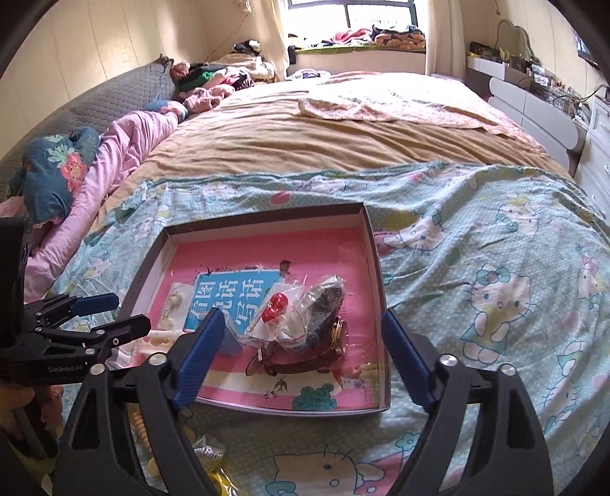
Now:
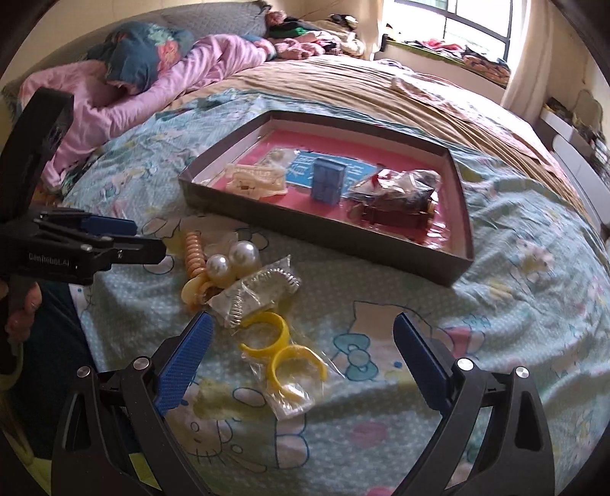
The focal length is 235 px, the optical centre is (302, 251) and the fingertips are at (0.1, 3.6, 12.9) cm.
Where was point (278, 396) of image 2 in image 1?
out of view
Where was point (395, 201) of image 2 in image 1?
[288, 351]
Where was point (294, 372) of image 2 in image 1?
out of view
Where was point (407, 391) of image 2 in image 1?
out of view
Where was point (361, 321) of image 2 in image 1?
[284, 471]
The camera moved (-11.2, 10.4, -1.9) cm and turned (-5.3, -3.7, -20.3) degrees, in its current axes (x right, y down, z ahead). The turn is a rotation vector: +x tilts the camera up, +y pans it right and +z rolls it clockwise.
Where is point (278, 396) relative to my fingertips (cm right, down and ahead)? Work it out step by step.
Same point in image 1: out of view, so can't triangulate
Depth by eye ≈ 11.9 cm
Right of the camera ≈ -1.4 cm
Down from the camera ≈ 8.6 cm
From the fingertips = (right, down, depth) − fingertips = (-1.4, 8.6, 11.9) − (0.1, 3.6, 12.9) = (-1.5, 5.0, -1.0) cm
If I closed now, would that point be between the fingertips? no
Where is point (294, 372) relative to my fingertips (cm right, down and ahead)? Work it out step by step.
Same point in image 1: out of view, so can't triangulate
Depth by eye ≈ 13.3 cm
Right of the camera ≈ -0.6 cm
Down from the camera ≈ 7.6 cm
From the fingertips = (right, down, depth) − fingertips = (-0.6, 7.6, 13.3) − (0.1, 3.6, 12.9) = (-0.7, 4.0, 0.4) cm
If I closed now, would that point be between the fingertips? no
